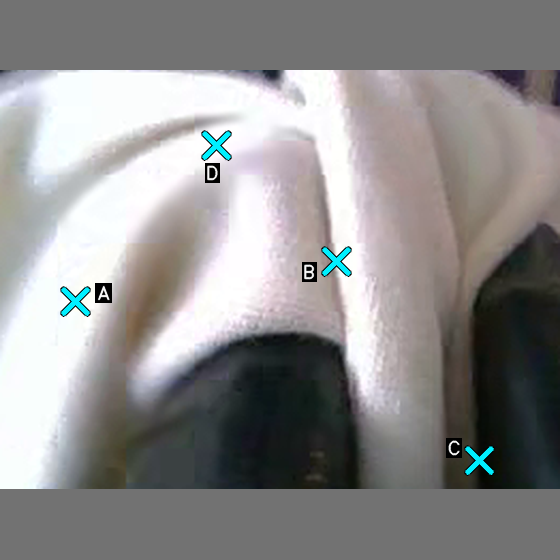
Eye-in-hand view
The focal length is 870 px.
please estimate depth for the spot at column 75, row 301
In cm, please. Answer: Around 8.2 centimetres
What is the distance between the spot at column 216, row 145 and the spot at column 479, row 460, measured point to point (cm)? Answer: Around 4.2 centimetres
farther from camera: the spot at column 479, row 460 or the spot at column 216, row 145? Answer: The spot at column 216, row 145
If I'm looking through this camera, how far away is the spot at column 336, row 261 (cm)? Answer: Around 7.5 centimetres
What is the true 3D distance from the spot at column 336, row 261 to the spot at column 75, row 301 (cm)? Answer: Around 2.5 centimetres
